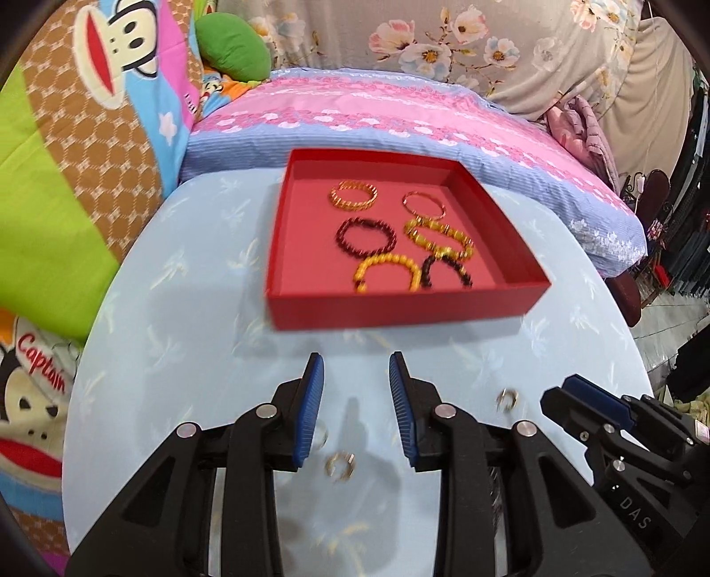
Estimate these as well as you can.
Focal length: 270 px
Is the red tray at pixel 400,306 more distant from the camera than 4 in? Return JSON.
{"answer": true}

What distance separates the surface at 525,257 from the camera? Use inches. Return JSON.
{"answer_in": 9.2}

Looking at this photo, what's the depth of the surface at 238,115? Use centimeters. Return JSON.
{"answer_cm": 44.0}

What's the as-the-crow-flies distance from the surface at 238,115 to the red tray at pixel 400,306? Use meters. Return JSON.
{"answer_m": 0.518}

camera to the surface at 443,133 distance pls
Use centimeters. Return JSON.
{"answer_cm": 47.3}

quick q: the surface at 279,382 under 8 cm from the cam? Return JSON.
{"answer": false}

